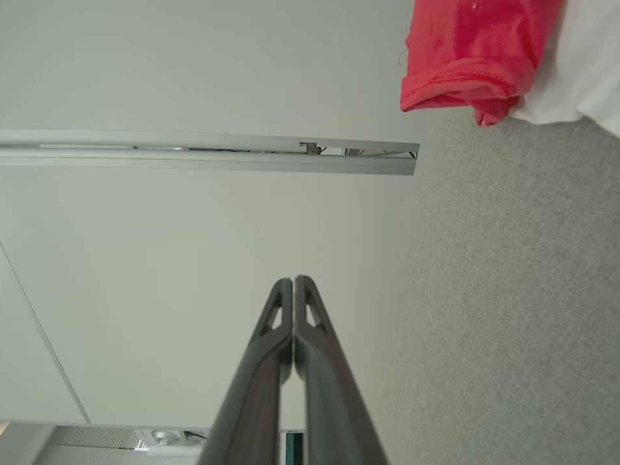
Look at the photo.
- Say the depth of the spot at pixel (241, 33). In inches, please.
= 23.9
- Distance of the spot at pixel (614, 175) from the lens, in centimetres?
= 14.5
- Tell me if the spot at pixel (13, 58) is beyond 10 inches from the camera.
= yes
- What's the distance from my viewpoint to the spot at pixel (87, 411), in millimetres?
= 1015
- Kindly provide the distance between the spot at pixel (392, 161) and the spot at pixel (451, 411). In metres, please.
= 0.556
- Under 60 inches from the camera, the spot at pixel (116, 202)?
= yes
